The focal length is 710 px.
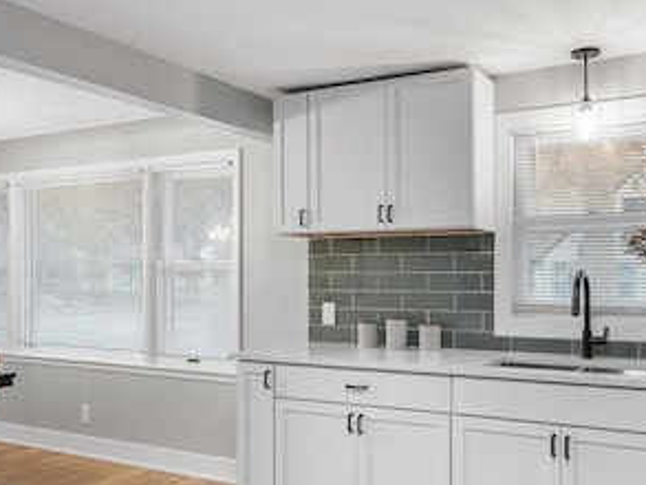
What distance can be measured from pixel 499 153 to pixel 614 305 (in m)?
0.94

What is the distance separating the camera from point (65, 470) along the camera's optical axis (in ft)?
15.7

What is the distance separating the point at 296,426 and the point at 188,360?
156 centimetres

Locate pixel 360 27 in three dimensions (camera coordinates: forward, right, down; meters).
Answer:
(2.96, 0.16, -0.88)

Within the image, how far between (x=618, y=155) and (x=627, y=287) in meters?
0.62

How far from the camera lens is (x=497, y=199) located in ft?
11.5

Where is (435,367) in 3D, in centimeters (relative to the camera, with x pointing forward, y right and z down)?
(300, 49, 54)

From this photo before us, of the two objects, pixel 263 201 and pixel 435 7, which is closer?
pixel 435 7

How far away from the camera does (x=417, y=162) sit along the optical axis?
3.44m

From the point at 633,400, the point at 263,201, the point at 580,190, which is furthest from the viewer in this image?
the point at 263,201

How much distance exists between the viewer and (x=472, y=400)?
289 cm

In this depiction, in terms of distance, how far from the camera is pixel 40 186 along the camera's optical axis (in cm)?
558

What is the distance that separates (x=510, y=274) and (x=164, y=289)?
2.46 meters

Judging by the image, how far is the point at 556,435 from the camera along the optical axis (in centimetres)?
268

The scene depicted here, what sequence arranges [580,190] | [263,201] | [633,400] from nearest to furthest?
[633,400]
[580,190]
[263,201]

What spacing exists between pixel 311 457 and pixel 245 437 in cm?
41

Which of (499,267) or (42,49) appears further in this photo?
(499,267)

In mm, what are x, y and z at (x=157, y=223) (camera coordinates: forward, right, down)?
(4936, -1099, -116)

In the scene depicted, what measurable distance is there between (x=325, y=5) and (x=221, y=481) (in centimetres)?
298

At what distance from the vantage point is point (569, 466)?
2.64 meters

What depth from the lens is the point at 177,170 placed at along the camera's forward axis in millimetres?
4865

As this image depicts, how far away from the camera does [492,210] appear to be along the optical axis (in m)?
3.47

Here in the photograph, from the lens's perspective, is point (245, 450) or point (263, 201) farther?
point (263, 201)
